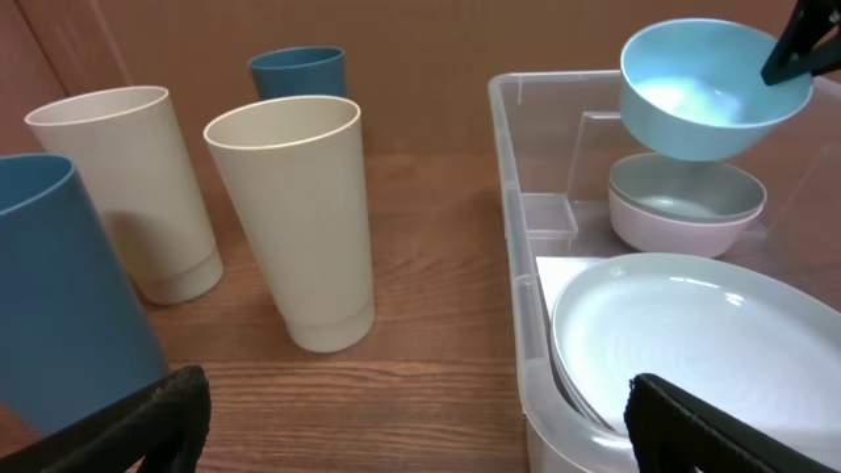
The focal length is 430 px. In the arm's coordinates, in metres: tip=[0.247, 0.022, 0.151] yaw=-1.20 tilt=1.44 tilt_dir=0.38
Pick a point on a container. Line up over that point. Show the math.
Container: at (565, 138)
Spot straight below the gripper: below the picture
Offset right in the picture ≈ 0.140 m
Offset up in the picture ≈ 0.358 m
Picture right, in the arm's axes = (cos(yaw), sin(yaw)) = (cos(-1.20), sin(-1.20)) = (0.362, -0.932)
Picture up, in the arm's axes = (-sin(yaw), cos(yaw)) = (0.932, 0.362)
Move = offset right * picture right + offset up * picture up = 0.140 * (0.362, -0.932) + 0.358 * (0.932, 0.362) = (0.384, -0.001) m
Target = tip + move = (0.247, 0.022) + (0.384, -0.001) = (0.631, 0.021) m
Distance to move = sqrt(0.384^2 + (-0.001)^2) = 0.384 m
Lined up to begin with (within 0.02 m)? 0.384 >= 0.02, so no
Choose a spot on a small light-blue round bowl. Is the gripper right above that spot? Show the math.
Small light-blue round bowl: at (702, 109)
Spot straight below the gripper: below the picture
Offset right in the picture ≈ 0.223 m
Offset up in the picture ≈ 0.284 m
Picture right, in the arm's axes = (cos(yaw), sin(yaw)) = (cos(-1.20), sin(-1.20)) = (0.362, -0.932)
Picture up, in the arm's axes = (-sin(yaw), cos(yaw)) = (0.932, 0.362)
Move = offset right * picture right + offset up * picture up = 0.223 * (0.362, -0.932) + 0.284 * (0.932, 0.362) = (0.345, -0.105) m
Target = tip + move = (0.247, 0.022) + (0.345, -0.105) = (0.592, -0.083) m
Distance to move = sqrt(0.345^2 + (-0.105)^2) = 0.361 m
Lined up (within 0.02 m)? 0.361 >= 0.02, so no
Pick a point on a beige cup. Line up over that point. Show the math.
Beige cup: at (109, 126)
Spot straight below the gripper: below the picture
Offset right in the picture ≈ -0.205 m
Offset up in the picture ≈ 0.207 m
Picture right, in the arm's axes = (cos(yaw), sin(yaw)) = (cos(-1.20), sin(-1.20)) = (0.362, -0.932)
Picture up, in the arm's axes = (-sin(yaw), cos(yaw)) = (0.932, 0.362)
Move = offset right * picture right + offset up * picture up = -0.205 * (0.362, -0.932) + 0.207 * (0.932, 0.362) = (0.119, 0.266) m
Target = tip + move = (0.247, 0.022) + (0.119, 0.266) = (0.366, 0.288) m
Distance to move = sqrt(0.119^2 + 0.266^2) = 0.291 m
Lined up to begin with (within 0.02 m)? 0.291 >= 0.02, so no
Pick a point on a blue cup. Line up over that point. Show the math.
Blue cup: at (296, 71)
Spot straight below the gripper: below the picture
Offset right in the picture ≈ -0.111 m
Offset up in the picture ≈ 0.324 m
Picture right, in the arm's axes = (cos(yaw), sin(yaw)) = (cos(-1.20), sin(-1.20)) = (0.362, -0.932)
Picture up, in the arm's axes = (-sin(yaw), cos(yaw)) = (0.932, 0.362)
Move = offset right * picture right + offset up * picture up = -0.111 * (0.362, -0.932) + 0.324 * (0.932, 0.362) = (0.262, 0.221) m
Target = tip + move = (0.247, 0.022) + (0.262, 0.221) = (0.509, 0.243) m
Distance to move = sqrt(0.262^2 + 0.221^2) = 0.343 m
Lined up to begin with (within 0.02 m)? 0.343 >= 0.02, so no
